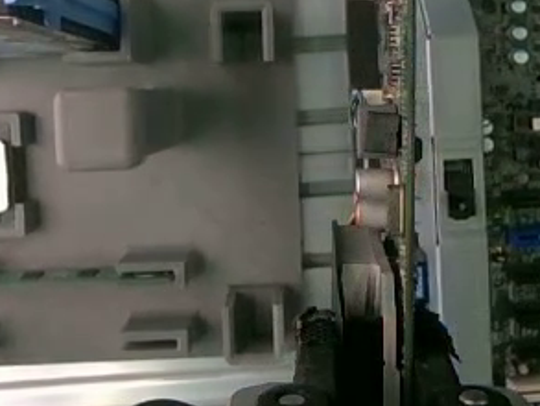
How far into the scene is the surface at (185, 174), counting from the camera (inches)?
Approximately 16.0 in.

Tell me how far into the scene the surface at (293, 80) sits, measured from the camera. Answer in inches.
Approximately 15.6 in.

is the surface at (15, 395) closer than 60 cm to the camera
Yes.

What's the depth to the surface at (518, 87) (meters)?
Approximately 0.372 m.

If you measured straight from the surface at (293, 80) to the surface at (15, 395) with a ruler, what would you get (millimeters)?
Approximately 235 mm.

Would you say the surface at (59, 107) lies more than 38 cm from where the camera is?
No.

